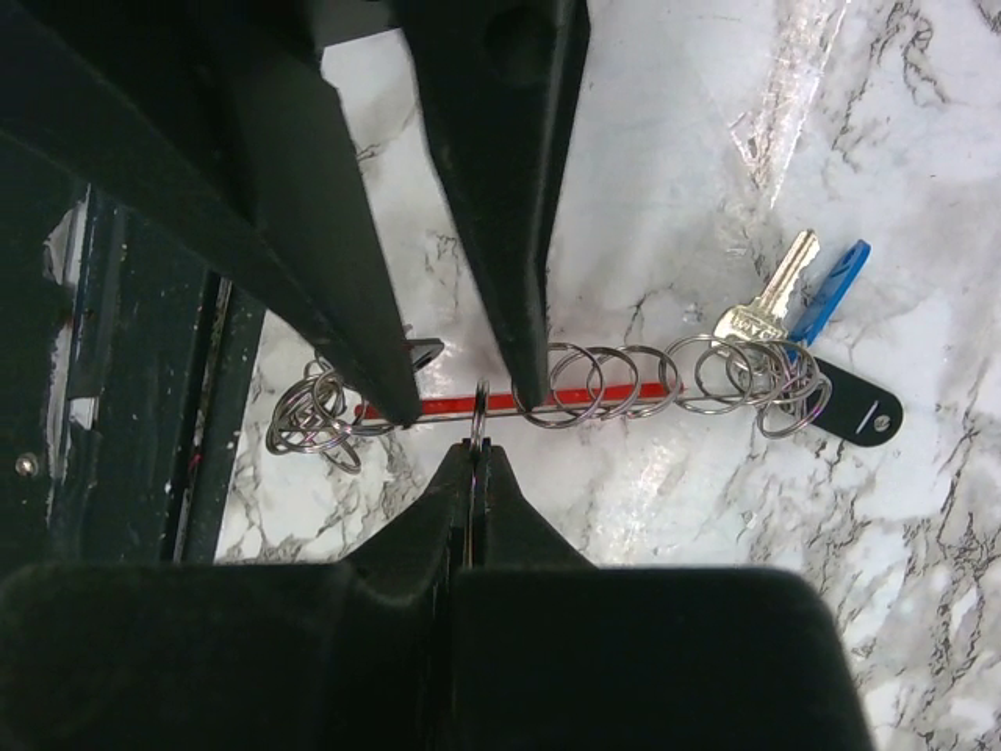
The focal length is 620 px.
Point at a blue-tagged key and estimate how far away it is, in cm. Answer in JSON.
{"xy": [842, 274], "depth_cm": 20.8}
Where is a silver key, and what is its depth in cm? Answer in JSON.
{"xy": [759, 319], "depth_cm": 21.7}
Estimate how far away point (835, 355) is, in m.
0.219
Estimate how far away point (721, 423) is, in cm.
23.2
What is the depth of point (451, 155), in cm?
7.7
